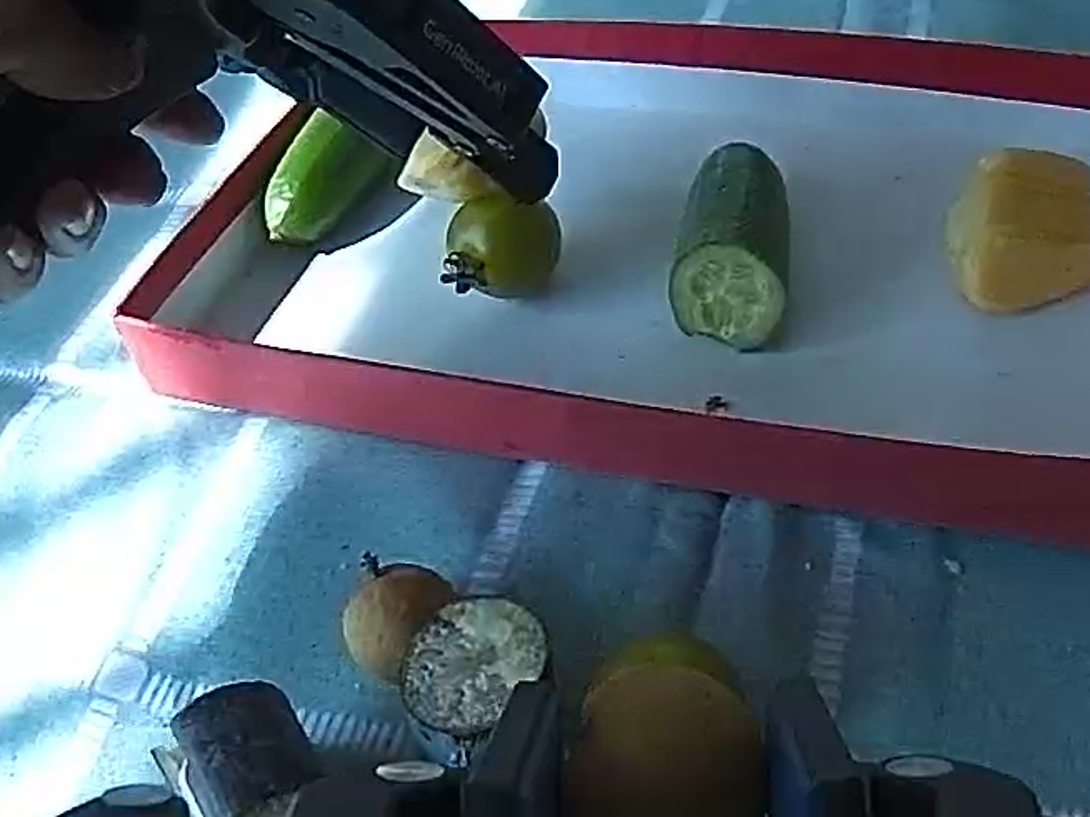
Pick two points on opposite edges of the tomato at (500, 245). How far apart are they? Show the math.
True span ~ 3.5 cm
Edges: (445, 237), (559, 255)
Apparent span = sqrt((559 - 445)**2 + (255 - 237)**2) = 115 px
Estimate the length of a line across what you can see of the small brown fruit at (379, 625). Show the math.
True span ~ 2.7 cm
Edges: (354, 664), (418, 568)
Apparent span = sqrt((418 - 354)**2 + (664 - 568)**2) = 115 px
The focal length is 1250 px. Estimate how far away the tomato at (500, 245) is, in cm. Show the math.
Distance = focal length * true span / apparent span = 1250 * 3.5 / 115 = 38.0 cm
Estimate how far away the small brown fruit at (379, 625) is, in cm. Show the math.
Distance = focal length * true span / apparent span = 1250 * 2.7 / 115 = 29.3 cm
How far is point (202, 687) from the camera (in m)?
0.300
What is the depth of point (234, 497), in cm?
34.3
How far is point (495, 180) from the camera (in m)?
0.336
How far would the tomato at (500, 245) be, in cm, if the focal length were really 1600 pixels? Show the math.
Distance = focal length * true span / apparent span = 1600 * 3.5 / 115 = 48.7 cm
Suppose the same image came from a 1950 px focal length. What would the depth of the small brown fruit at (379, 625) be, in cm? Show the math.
Distance = focal length * true span / apparent span = 1950 * 2.7 / 115 = 45.8 cm
